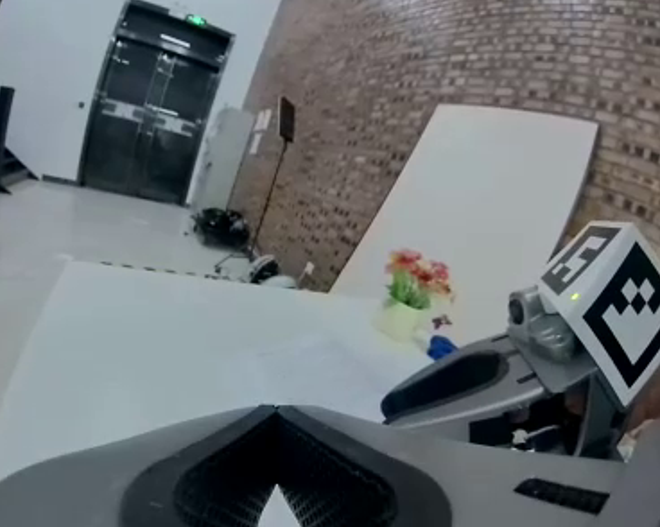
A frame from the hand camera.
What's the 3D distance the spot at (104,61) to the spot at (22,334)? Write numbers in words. fifteen feet
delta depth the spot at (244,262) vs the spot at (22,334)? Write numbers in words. seven feet
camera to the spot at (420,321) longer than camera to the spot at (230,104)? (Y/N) N
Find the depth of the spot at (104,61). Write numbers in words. nine feet
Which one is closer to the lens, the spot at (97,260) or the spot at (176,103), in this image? the spot at (97,260)
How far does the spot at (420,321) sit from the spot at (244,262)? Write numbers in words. nine feet
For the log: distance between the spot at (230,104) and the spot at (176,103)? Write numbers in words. three feet
